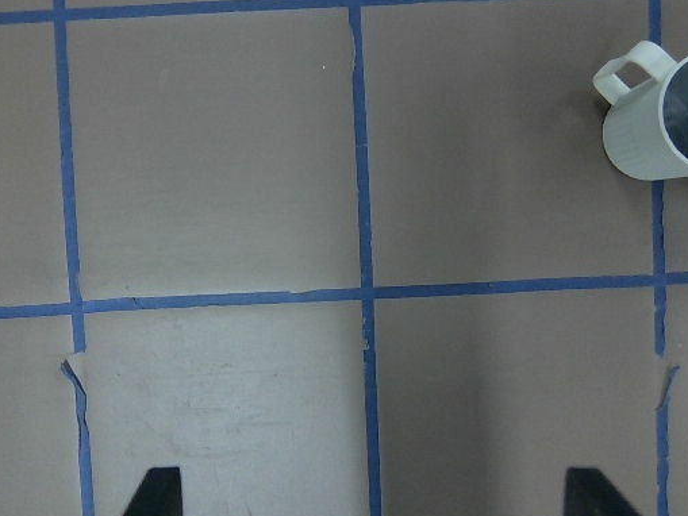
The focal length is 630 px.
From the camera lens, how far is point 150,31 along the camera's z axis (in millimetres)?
505

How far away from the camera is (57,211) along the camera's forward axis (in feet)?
1.668

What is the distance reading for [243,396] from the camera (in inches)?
20.42

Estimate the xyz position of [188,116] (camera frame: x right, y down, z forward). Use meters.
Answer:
(-0.127, -0.116, 0.509)

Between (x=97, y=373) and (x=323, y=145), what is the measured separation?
0.266m

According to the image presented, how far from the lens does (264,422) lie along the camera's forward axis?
52.0cm

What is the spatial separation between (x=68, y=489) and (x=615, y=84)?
55.0 cm

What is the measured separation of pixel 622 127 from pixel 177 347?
1.277 ft

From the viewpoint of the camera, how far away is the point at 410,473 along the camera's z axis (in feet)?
1.723

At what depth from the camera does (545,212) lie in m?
0.520

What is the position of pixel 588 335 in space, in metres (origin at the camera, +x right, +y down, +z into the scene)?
(0.201, 0.064, 0.525)

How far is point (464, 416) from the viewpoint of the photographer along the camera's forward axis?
525mm

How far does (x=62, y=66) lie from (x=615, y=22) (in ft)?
1.480

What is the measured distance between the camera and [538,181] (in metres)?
0.519

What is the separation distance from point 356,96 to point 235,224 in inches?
5.66

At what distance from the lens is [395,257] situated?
51.8 cm

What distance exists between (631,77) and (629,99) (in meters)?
0.059

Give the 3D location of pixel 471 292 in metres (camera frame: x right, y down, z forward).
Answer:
(0.104, 0.028, 0.520)
